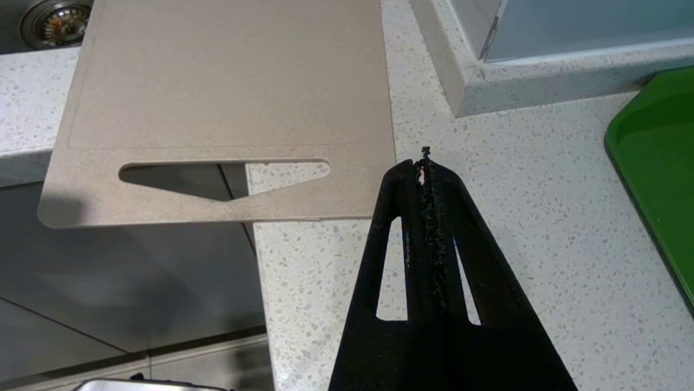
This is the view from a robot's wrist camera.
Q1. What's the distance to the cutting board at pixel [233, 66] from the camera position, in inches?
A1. Looks like 15.7 inches.

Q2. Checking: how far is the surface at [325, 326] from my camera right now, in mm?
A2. The surface at [325, 326] sits about 295 millimetres away.

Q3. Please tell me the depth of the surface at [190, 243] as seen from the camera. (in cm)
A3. Close to 57.2 centimetres.

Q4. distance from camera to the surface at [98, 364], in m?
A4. 1.035 metres or so.

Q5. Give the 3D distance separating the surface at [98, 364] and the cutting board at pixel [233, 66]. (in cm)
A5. I get 89.8 centimetres.

